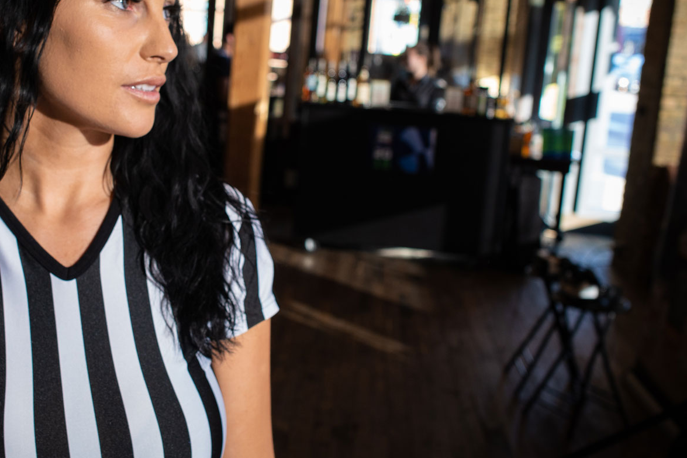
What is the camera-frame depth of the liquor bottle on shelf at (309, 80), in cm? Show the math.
Edges: (310, 59), (310, 102)
True size parallel to the image plane ≈ 34.1 cm
Size in pixels = 102 - 59 = 43 px
Focal length ≈ 820 px
Depth = focal length * true size / size in pixels = 820 * 34.1 / 43 = 650.3 cm
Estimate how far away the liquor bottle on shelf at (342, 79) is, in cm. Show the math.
Edges: (343, 60), (343, 102)
True size parallel to the image plane ≈ 34.2 cm
Size in pixels = 102 - 60 = 42 px
Depth = focal length * true size / size in pixels = 820 * 34.2 / 42 = 667.7 cm
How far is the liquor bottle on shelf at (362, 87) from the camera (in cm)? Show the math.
Edges: (363, 67), (362, 106)
True size parallel to the image plane ≈ 30.8 cm
Size in pixels = sqrt((363 - 362)^2 + (106 - 67)^2) = 39 px
Depth = focal length * true size / size in pixels = 820 * 30.8 / 39 = 647.6 cm
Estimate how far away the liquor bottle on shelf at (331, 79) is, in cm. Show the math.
Edges: (334, 62), (330, 101)
True size parallel to the image plane ≈ 31.8 cm
Size in pixels = sqrt((334 - 330)^2 + (101 - 62)^2) = 39 px
Depth = focal length * true size / size in pixels = 820 * 31.8 / 39 = 668.6 cm
